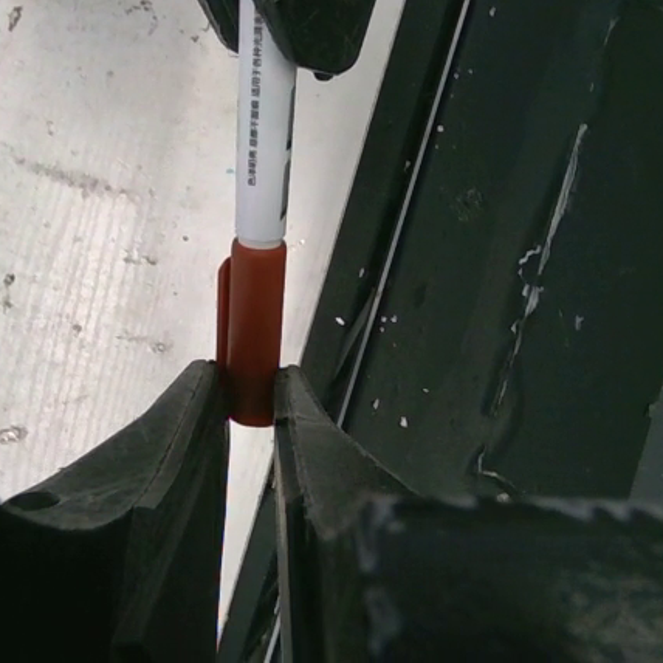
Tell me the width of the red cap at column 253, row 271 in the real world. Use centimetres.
1.4
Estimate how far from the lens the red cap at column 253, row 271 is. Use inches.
5.2
